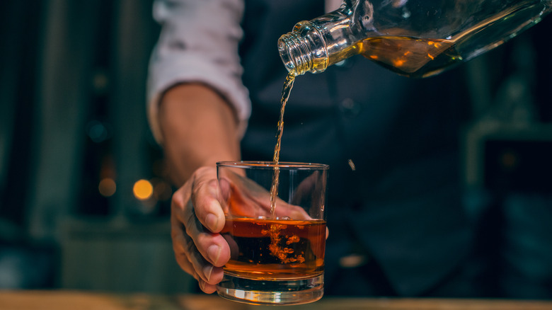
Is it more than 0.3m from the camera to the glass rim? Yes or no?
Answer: Yes.
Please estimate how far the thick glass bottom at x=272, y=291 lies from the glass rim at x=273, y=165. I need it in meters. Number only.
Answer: 0.091
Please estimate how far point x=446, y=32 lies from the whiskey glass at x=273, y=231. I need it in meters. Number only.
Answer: 0.207
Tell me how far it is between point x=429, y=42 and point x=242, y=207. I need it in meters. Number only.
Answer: 0.197
